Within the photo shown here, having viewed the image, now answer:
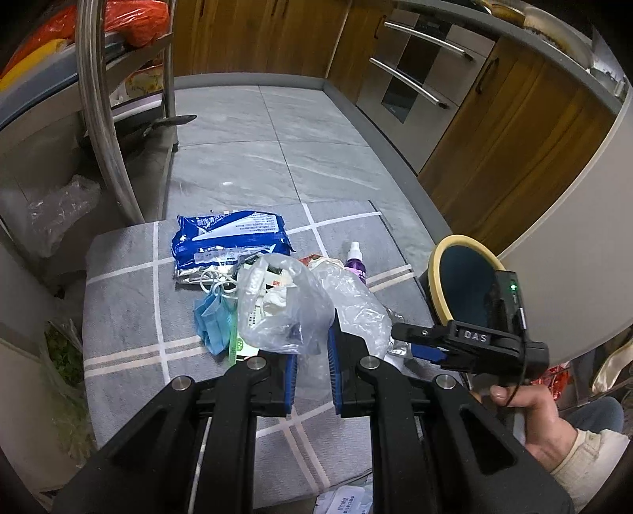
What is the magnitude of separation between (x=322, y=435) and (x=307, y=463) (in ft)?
0.131

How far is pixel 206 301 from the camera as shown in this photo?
8.26 inches

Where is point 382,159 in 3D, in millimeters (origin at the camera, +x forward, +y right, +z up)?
(982, 308, 441)

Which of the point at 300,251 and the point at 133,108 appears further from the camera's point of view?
the point at 133,108

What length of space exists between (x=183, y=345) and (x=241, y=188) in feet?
1.871

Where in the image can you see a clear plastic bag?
(285, 305)

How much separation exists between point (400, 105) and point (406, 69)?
0.550ft

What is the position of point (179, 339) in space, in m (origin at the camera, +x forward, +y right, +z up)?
(0.244, -0.158, -0.095)

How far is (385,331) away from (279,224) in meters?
0.219

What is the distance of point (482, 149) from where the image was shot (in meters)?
0.519

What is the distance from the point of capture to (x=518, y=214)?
0.457 m

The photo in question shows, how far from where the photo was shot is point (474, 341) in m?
0.163

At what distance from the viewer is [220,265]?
0.296m

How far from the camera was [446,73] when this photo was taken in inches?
20.95

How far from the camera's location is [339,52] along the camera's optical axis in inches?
42.62

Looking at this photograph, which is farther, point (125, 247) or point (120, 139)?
point (120, 139)

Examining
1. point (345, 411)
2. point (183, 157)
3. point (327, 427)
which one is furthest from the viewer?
point (183, 157)

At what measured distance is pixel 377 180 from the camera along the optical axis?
0.900 m
